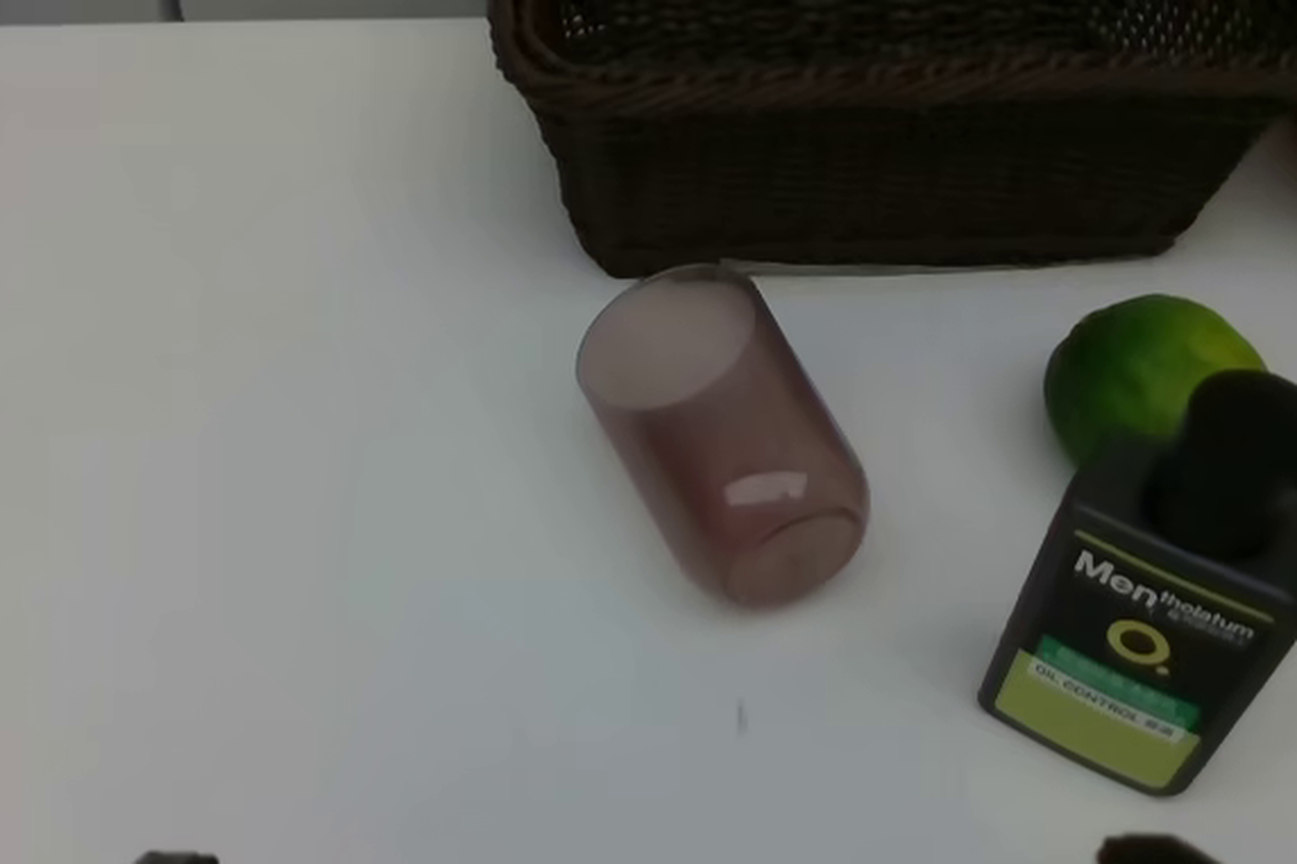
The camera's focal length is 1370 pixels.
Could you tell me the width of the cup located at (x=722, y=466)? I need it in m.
Approx. 0.057 meters.
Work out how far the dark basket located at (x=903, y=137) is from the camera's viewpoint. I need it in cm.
Approx. 47.1 centimeters.
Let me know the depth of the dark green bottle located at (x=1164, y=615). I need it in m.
Approx. 0.341 meters.
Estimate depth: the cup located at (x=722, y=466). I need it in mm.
Approx. 405 millimeters.
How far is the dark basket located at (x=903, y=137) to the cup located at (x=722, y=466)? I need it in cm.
Approx. 14.9 centimeters.
